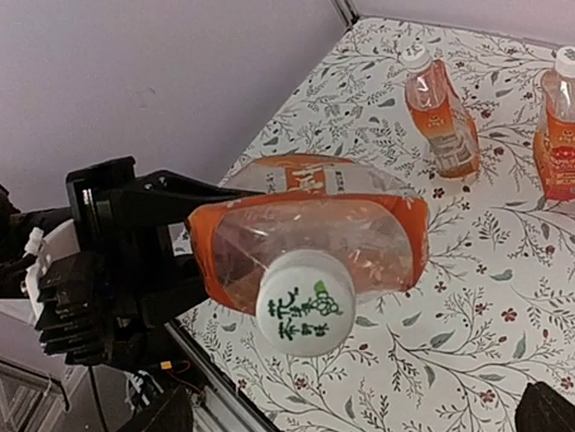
After the white cap at (305,300) and the bottle at (440,116) trade places, the bottle at (440,116) ends up on which side of where it started in the image, left or right?
left

Suppose a bug flipped the camera feed horizontally. Would the bottle at (440,116) then show up to the left or right of the white cap at (305,300)?
left

Imagine walking toward the camera from a point far beyond both objects along its line of sight. Which would you reach second, the bottle at (440,116) or the white cap at (305,300)?
the white cap

If they were matching objects, which would take up more pixels in this wrist-camera shot, the bottle at (440,116) or the white cap at (305,300)?
the white cap

